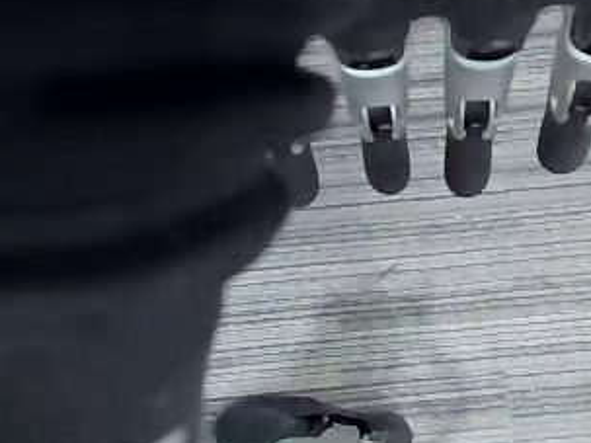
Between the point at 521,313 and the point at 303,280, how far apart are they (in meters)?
0.222

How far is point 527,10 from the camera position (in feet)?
0.311

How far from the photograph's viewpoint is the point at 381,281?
61.4 centimetres

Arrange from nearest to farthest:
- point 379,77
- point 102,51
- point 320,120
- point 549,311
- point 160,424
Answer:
1. point 102,51
2. point 320,120
3. point 160,424
4. point 379,77
5. point 549,311

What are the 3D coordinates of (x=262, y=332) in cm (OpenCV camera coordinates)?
(-3.2, 11.1, 62.0)

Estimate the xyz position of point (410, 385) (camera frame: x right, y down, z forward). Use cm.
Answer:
(11.1, 16.0, 58.4)

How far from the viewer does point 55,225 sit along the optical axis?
0.060 meters

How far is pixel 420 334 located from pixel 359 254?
10.2 centimetres

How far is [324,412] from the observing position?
0.567m

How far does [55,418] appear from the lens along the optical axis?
0.082 m

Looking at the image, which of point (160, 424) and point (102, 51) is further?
point (160, 424)

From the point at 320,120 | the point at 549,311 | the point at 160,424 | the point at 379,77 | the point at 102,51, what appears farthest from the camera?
the point at 549,311

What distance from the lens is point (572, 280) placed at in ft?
1.910

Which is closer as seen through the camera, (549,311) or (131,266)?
(131,266)

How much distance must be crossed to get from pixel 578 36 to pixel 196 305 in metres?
0.094

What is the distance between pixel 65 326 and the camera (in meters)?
0.068

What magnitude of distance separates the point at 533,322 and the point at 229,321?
0.992ft

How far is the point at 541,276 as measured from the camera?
58.9 centimetres

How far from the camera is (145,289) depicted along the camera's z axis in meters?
0.068

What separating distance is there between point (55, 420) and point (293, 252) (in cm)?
55.5

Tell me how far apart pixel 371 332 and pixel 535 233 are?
0.641 feet

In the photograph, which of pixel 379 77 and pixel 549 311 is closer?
pixel 379 77

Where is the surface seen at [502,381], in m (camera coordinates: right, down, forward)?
(0.200, 0.156, 0.571)
